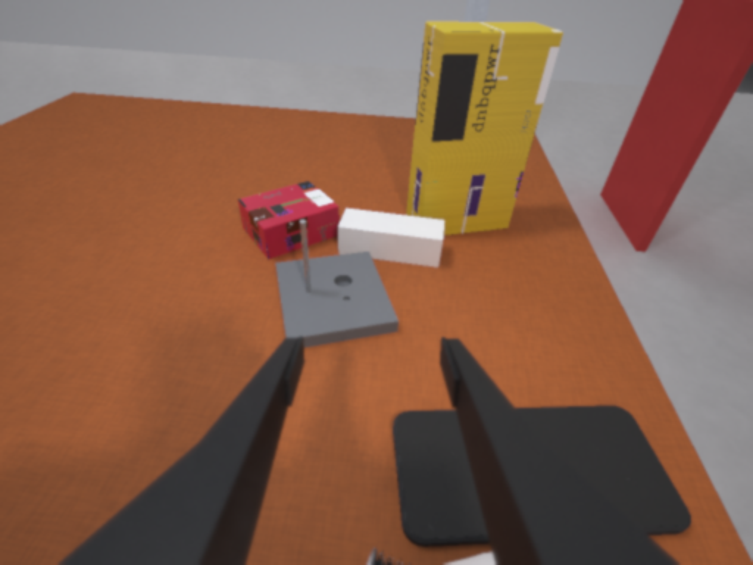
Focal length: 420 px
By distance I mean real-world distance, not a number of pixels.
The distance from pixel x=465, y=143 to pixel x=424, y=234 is 8.8 centimetres.
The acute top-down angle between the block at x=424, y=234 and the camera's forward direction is 82°.
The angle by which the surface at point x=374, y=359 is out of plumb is 90°.
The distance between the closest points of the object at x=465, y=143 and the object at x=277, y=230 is 7.8 centimetres.
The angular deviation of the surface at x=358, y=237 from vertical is 1°.
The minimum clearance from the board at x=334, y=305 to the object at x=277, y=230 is 2.2 centimetres.
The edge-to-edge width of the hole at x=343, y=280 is 1.5 centimetres.
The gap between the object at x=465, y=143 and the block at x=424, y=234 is 1.1 centimetres.
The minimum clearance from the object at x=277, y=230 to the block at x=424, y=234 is 0.6 centimetres.
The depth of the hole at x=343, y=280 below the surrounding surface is 0.7 centimetres.
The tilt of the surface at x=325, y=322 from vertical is 90°.
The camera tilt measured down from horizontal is 40°.
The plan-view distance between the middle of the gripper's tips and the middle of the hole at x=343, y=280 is 18.6 centimetres.
